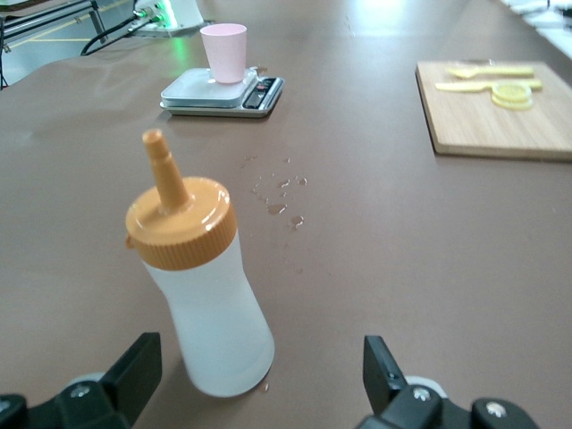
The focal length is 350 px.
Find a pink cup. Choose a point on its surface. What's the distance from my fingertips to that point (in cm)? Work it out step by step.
Where the fingertips would meet: pixel (265, 341), depth ≈ 16.4 cm
Pink cup: pixel (223, 39), depth ≈ 55.7 cm
Forward = object depth - fingertip depth = 55.7 - 16.4 = 39.3 cm
Right of the fingertips ≈ -9.3 cm
Down from the fingertips ≈ -34.6 cm
Straight-line distance = √(forward² + right² + down²) = √(39.3² + (-9.3)² + (-34.6)²) = 53.2 cm
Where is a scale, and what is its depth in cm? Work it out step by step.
Position in the image: (195, 94)
Edges: (164, 90), (280, 94)
Size in the image = √((280 - 164)² + (94 - 90)²) = 116 px
Real size ≈ 20.6 cm
Depth = focal length × real size / size in the image = 350 × 20.6 / 116 = 62.2 cm
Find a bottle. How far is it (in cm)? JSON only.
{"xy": [181, 222], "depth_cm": 16.0}
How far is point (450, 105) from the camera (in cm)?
55.8
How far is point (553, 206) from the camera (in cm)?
38.7
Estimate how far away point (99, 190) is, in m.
0.46
